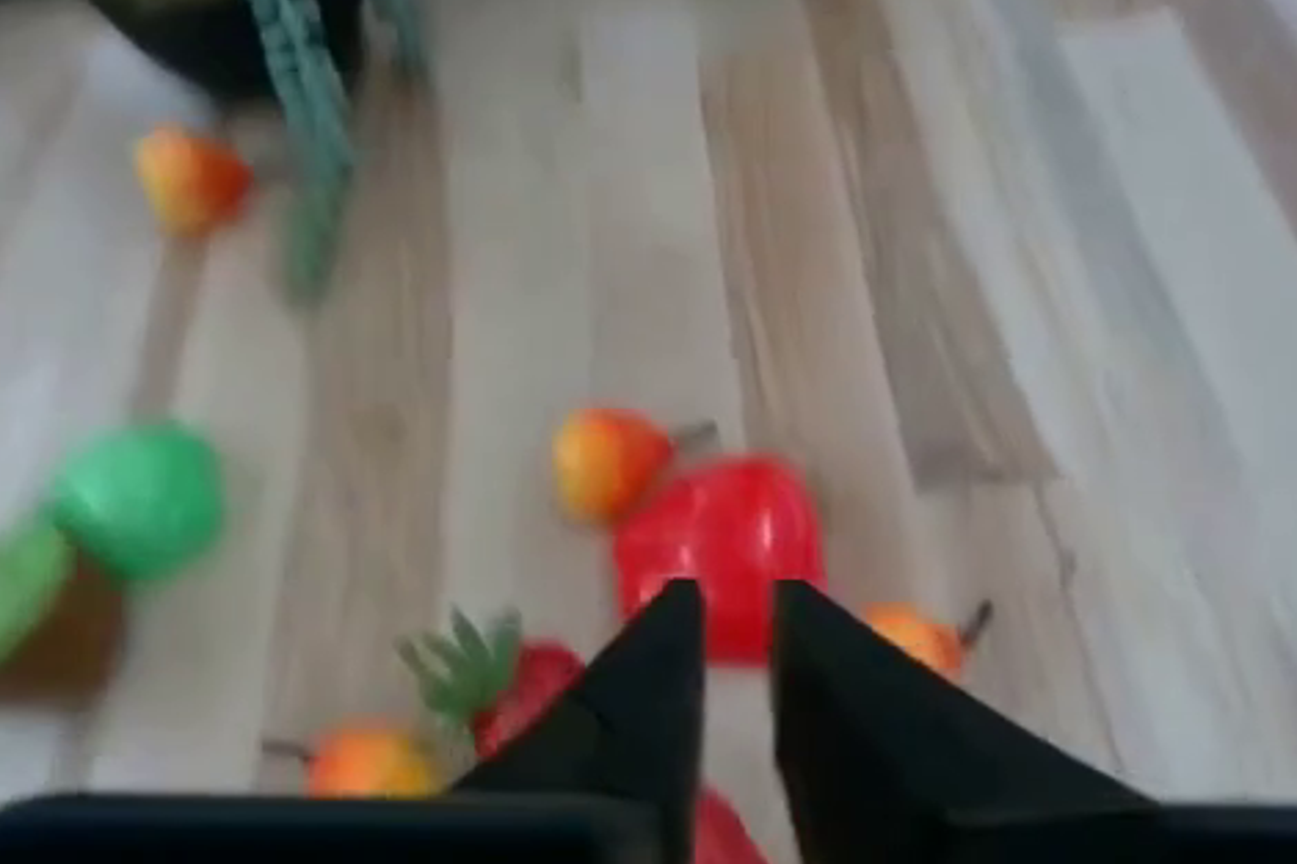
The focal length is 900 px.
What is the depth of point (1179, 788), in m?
0.204
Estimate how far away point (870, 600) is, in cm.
23.2
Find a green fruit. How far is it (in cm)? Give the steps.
Location: (139, 487)
Opposite edges: (94, 443), (201, 550)
Size in the image = √((201 − 94)² + (550 − 443)²) = 151 px
Real size ≈ 4.1 cm
Distance = focal length × real size ÷ size in the image = 900 × 4.1 ÷ 151 = 24.4 cm
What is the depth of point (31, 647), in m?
0.212
